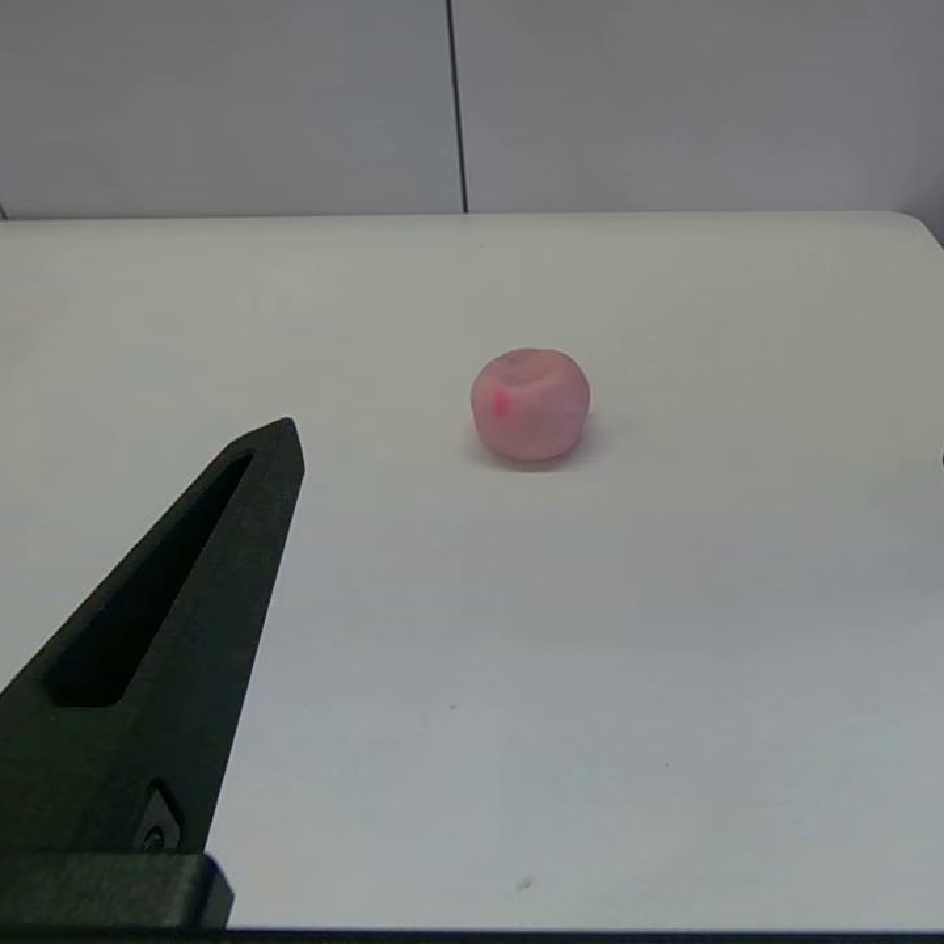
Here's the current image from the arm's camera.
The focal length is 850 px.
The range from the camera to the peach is 402 mm.
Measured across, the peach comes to 58 mm.
